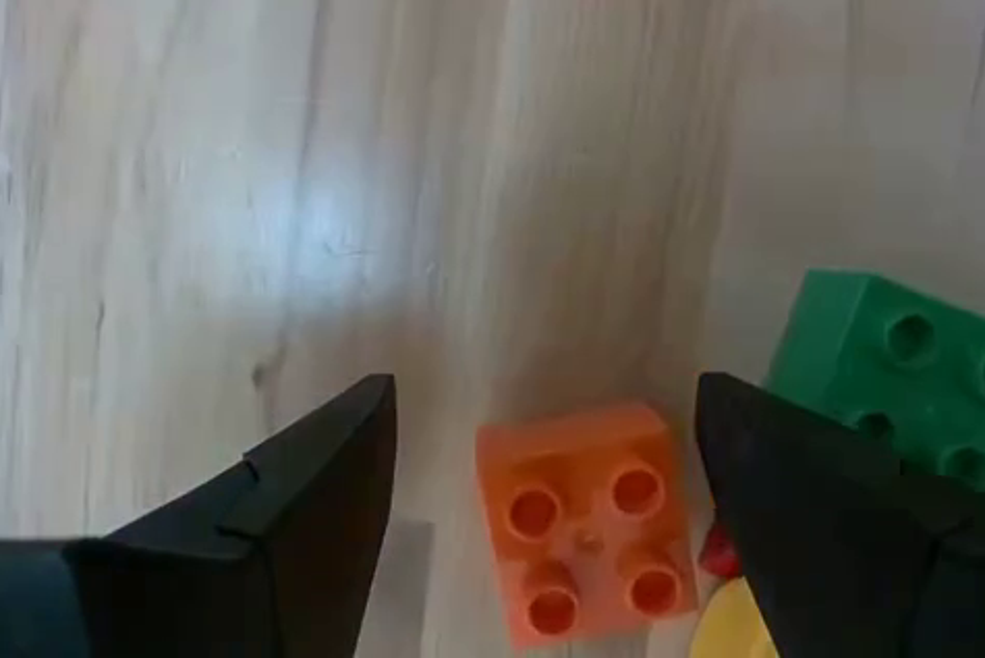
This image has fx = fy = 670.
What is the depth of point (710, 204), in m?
0.12
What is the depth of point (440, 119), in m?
0.12
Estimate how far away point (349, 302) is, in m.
0.12
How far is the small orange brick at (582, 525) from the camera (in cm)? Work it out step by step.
Real size ≈ 3.1 cm
Endpoints: (490, 540), (681, 509)
Apparent size = sqrt((681 - 490)^2 + (540 - 509)^2) = 193 px
Depth = focal length * real size / apparent size = 670 * 3.1 / 193 = 10.8 cm
